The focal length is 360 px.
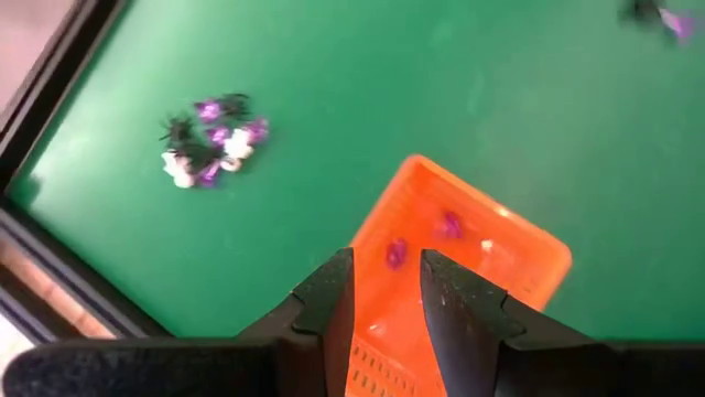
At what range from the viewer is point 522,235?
0.221 metres

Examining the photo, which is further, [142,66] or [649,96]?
[142,66]

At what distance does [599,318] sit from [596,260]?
41 millimetres

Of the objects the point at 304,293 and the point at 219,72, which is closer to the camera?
the point at 304,293

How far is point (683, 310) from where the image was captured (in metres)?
0.247

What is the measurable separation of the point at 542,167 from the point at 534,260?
0.249 ft

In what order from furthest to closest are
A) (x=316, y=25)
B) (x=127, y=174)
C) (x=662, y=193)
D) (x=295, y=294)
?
(x=127, y=174) → (x=316, y=25) → (x=662, y=193) → (x=295, y=294)

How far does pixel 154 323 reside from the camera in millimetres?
309

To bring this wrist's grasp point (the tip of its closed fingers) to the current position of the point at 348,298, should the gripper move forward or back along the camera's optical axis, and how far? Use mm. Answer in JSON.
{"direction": "back", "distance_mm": 28}

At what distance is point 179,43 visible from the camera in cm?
31.9

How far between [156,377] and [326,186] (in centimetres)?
25.8

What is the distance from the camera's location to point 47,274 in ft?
1.015

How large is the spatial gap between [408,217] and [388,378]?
0.388 feet

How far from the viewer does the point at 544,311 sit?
261 mm

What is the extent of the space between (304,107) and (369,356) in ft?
0.669

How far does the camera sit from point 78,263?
12.58 inches

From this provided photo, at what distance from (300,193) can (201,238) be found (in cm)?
9.7

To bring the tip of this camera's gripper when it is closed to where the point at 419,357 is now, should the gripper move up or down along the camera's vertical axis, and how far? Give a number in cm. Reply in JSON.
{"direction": "down", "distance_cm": 10.0}

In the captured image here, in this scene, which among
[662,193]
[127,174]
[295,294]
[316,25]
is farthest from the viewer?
[127,174]

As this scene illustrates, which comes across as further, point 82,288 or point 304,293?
point 82,288

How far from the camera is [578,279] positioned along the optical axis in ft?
0.848

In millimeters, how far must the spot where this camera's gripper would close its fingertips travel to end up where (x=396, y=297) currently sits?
176

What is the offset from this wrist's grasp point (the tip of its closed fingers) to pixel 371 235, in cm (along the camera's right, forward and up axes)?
(0.1, 13.1, -0.4)

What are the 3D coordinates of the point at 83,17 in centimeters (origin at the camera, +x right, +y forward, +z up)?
(-24.4, 31.6, 16.5)

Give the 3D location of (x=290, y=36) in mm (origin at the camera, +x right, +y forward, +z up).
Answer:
(-56, 303, 140)

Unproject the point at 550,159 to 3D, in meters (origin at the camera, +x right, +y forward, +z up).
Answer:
(0.146, 0.265, 0.032)

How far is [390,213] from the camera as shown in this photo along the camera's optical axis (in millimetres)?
249
